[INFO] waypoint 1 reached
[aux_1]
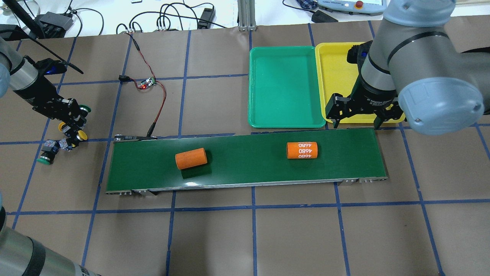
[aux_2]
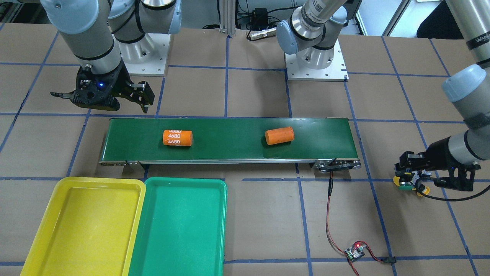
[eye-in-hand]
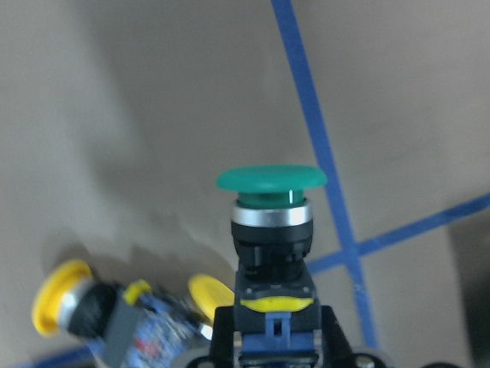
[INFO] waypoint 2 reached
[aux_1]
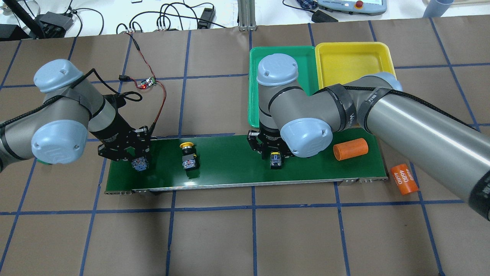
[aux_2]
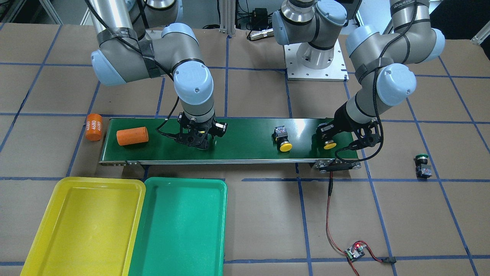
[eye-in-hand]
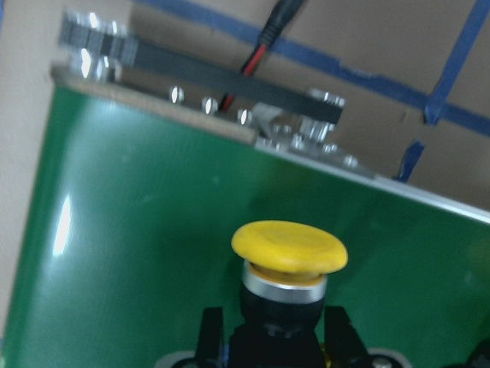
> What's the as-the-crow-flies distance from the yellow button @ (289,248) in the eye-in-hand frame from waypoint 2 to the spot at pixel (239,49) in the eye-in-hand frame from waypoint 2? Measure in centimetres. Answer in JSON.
{"value_cm": 13.2}
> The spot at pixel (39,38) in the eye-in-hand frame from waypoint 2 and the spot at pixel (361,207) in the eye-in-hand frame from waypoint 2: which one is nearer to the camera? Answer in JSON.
{"value": "spot at pixel (361,207) in the eye-in-hand frame from waypoint 2"}
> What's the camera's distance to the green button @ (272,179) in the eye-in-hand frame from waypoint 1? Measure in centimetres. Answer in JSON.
{"value_cm": 13.0}
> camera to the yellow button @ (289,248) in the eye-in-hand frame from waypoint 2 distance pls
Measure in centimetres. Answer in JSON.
{"value_cm": 14.0}
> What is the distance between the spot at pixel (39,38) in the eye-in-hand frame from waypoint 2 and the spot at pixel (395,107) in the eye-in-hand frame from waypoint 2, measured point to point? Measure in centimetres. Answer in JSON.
{"value_cm": 20.7}
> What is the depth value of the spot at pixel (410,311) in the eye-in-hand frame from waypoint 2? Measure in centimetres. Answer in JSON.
{"value_cm": 19.7}
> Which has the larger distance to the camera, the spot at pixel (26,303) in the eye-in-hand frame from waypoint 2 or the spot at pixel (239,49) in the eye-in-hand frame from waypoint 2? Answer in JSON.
{"value": "spot at pixel (239,49) in the eye-in-hand frame from waypoint 2"}
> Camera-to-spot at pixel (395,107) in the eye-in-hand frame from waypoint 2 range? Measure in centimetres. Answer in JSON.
{"value_cm": 24.4}
